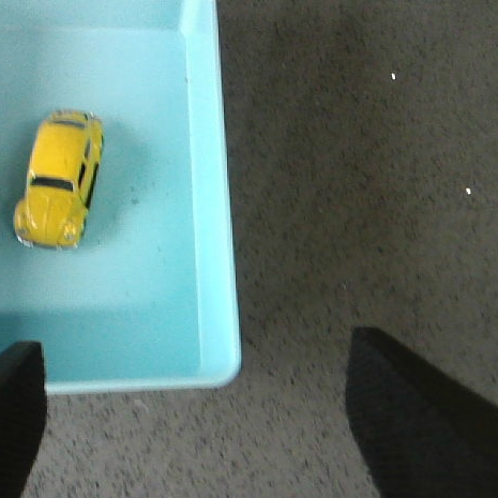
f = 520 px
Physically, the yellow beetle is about 10.3 centimetres in length.
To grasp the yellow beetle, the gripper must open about 4.6 centimetres.
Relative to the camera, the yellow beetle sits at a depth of 36.0 centimetres.
